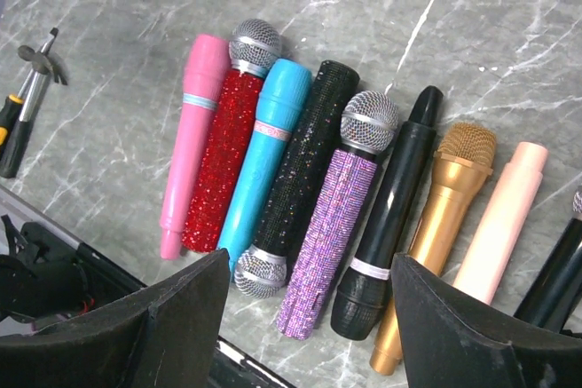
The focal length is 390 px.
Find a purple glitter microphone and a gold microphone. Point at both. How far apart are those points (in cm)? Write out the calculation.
Purple glitter microphone: at (370, 114), depth ≈ 32.5 cm
Gold microphone: at (464, 155), depth ≈ 30.9 cm
Offset in the image plane ≈ 8.2 cm
Depth offset = 32.5 - 30.9 = 1.6 cm
Distance = √(offset in the image plane² + depth offset²) = √(8.2² + 1.6²) = 8.4 cm
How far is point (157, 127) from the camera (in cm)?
43.8
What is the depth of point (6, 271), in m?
0.365
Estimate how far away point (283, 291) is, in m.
0.403
